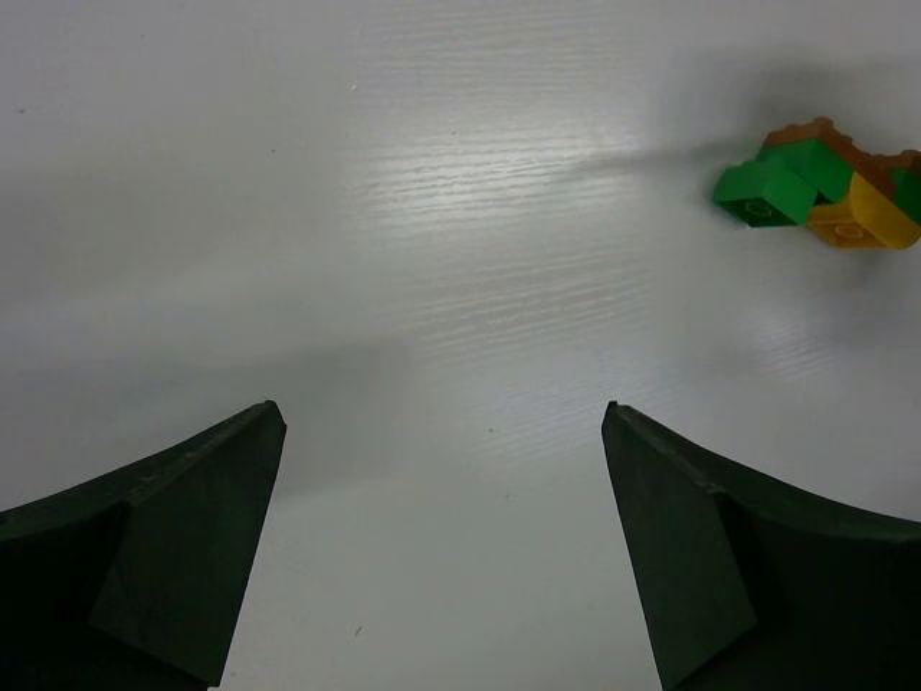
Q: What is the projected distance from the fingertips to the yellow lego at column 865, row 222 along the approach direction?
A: The yellow lego at column 865, row 222 is 5.6 inches ahead.
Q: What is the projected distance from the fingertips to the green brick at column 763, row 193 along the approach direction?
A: The green brick at column 763, row 193 is 5.6 inches ahead.
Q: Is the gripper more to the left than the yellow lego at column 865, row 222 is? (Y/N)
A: Y
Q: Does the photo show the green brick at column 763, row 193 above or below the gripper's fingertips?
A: The green brick at column 763, row 193 appears above the gripper's fingertips in the photo.
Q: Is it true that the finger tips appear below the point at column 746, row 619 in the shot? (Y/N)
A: N.
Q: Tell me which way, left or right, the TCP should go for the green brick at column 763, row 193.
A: Hmm, right.
